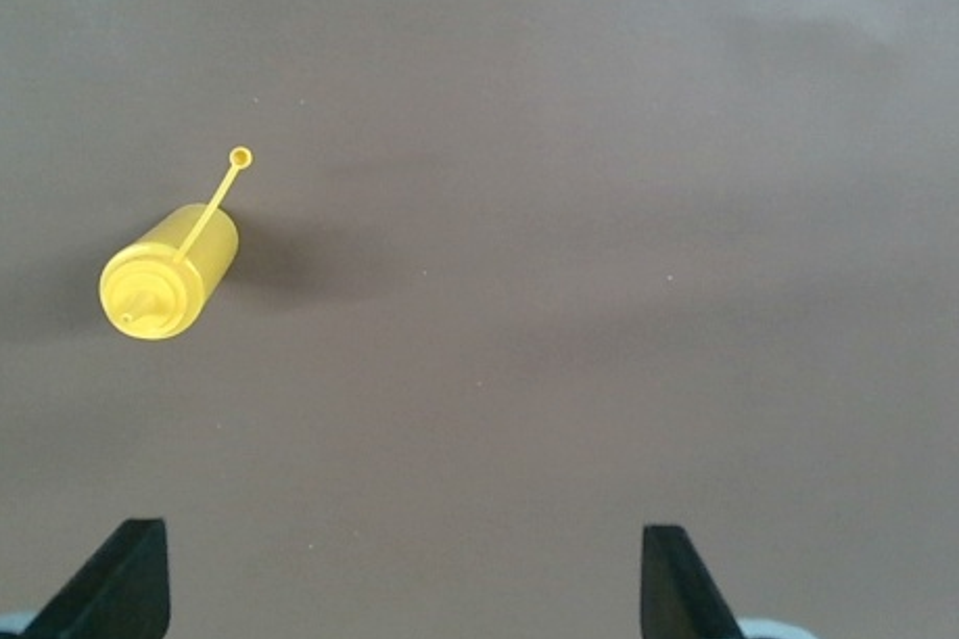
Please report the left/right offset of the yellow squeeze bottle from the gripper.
left 13.0 cm
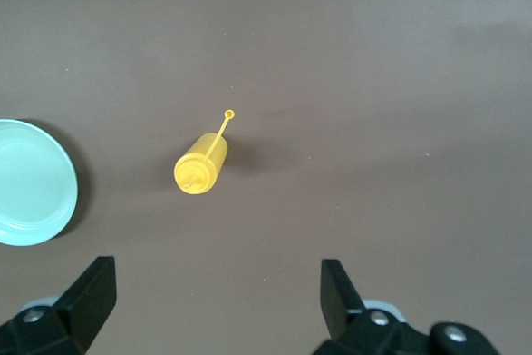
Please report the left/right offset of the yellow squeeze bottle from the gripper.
left 3.8 cm
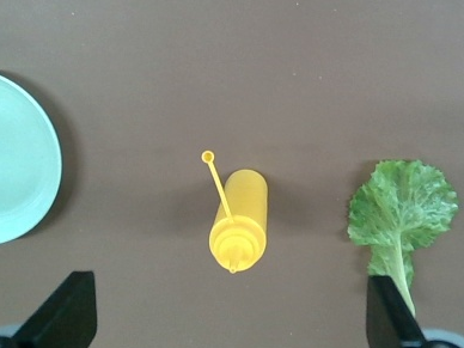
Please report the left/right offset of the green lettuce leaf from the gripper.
right 15.9 cm
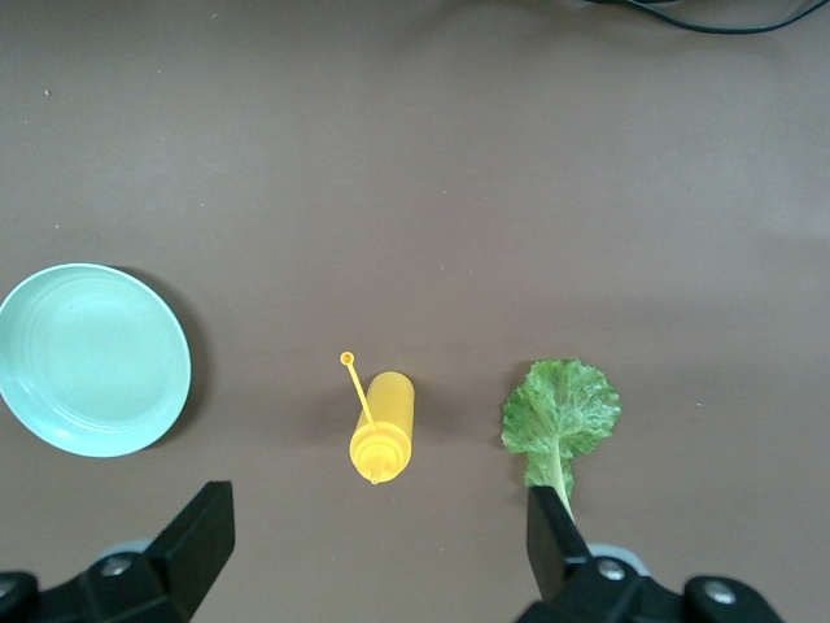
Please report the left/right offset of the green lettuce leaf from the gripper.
right 15.9 cm
